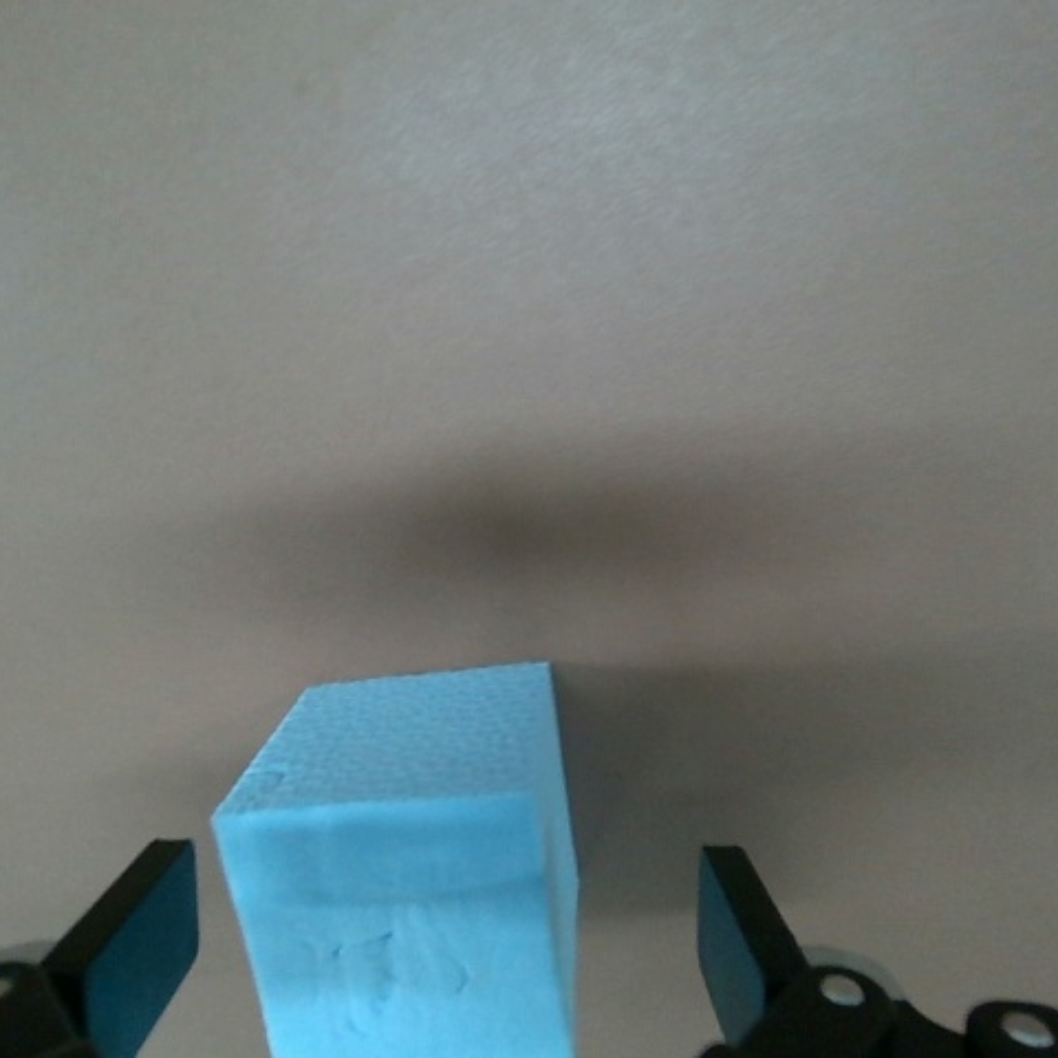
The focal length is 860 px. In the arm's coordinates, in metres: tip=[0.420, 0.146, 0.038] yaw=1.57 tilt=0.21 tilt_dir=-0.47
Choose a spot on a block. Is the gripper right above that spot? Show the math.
Block: pixel (413, 871)
Where the gripper would land: (451, 861)
Gap right in the image ≈ -0.002 m
Gap up in the image ≈ 0.016 m
Image right, in the arm's axes = (cos(yaw), sin(yaw)) = (cos(1.57), sin(1.57)) = (0.001, 1.000)
Image up, in the arm's axes = (-sin(yaw), cos(yaw)) = (-1.000, 0.001)
Move = gap right × image right + gap up × image up = -0.002 × (0.001, 1.000) + 0.016 × (-1.000, 0.001) = (-0.016, -0.002) m
Target = tip + move = (0.420, 0.146) + (-0.016, -0.002) = (0.404, 0.144) m
Length of the move = √((-0.016)² + (-0.002)²) = 0.016 m
Lined up (within 0.02 m)? 0.016 < 0.02, so yes
